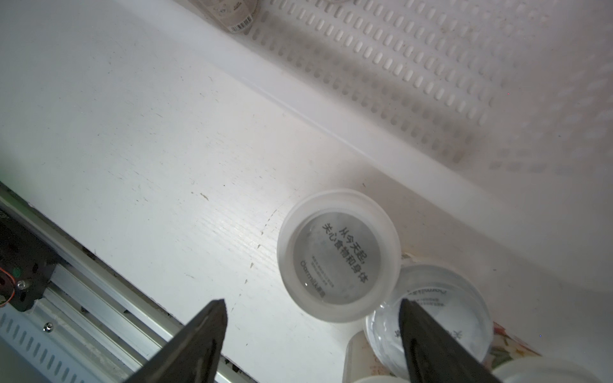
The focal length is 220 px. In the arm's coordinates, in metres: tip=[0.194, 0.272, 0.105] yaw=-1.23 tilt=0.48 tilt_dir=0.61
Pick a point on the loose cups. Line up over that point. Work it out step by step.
Loose cups: pixel (338, 256)
Going straight down, the gripper lands at: (316, 284)
Gap right in the picture ≈ 0.013 m
Gap up in the picture ≈ 0.015 m
Picture right, in the arm's axes = (cos(yaw), sin(yaw)) = (cos(-1.23), sin(-1.23)) = (0.334, -0.942)
Picture up, in the arm's axes = (-sin(yaw), cos(yaw)) = (0.942, 0.334)
Move = gap right × picture right + gap up × picture up = 0.013 × (0.334, -0.942) + 0.015 × (0.942, 0.334) = (0.018, -0.007) m
New position = tip + move = (0.194, 0.272) + (0.018, -0.007) = (0.212, 0.265) m
Length of the move = √(0.018² + (-0.007)²) = 0.019 m
Lined up before moving (within 0.02 m)? 0.019 < 0.02, so yes
